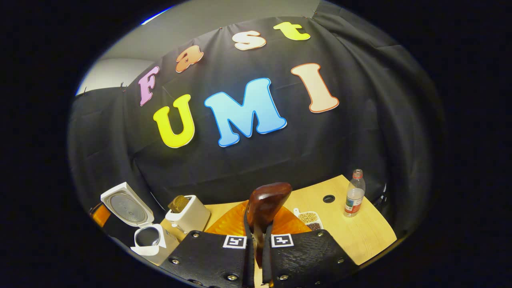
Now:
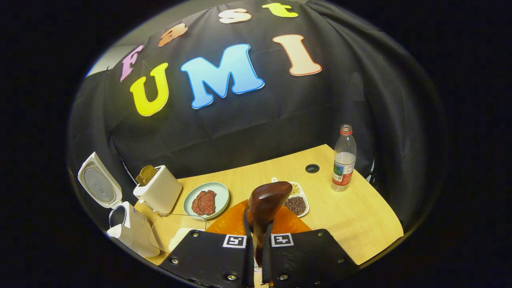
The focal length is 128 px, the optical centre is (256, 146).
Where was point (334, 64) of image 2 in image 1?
[349, 92]
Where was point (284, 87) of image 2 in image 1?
[304, 124]
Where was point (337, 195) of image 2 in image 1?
[348, 221]
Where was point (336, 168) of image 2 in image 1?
[348, 201]
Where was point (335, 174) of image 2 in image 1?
[346, 205]
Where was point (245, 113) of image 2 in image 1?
[270, 151]
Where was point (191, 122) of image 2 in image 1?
[217, 157]
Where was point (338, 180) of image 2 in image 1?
[349, 210]
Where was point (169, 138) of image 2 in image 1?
[196, 169]
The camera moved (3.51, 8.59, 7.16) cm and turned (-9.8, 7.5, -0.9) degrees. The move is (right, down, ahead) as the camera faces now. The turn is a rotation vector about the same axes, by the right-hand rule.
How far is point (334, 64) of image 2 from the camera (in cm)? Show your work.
Same point in image 1: (349, 92)
Lens distortion: too large to triangulate
Depth by eye ≈ 41.7 cm
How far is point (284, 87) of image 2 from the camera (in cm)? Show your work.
Same point in image 1: (304, 124)
Lens distortion: too large to triangulate
Depth by eye ≈ 50.8 cm
